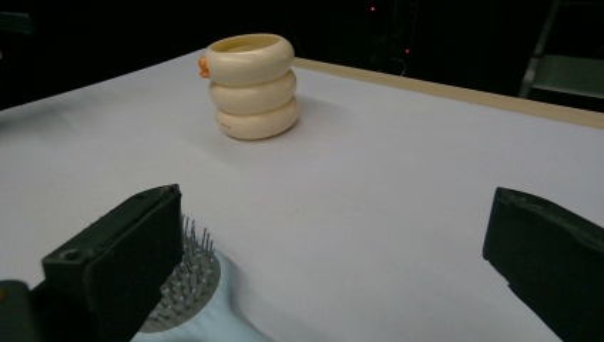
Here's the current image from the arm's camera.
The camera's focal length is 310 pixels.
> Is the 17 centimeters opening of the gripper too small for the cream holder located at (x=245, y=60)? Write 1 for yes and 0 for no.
0
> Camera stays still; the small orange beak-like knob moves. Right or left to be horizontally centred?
right
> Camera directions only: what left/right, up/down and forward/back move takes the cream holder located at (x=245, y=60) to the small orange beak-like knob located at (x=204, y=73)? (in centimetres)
4.8 to the left / 0.7 down / 1.9 forward
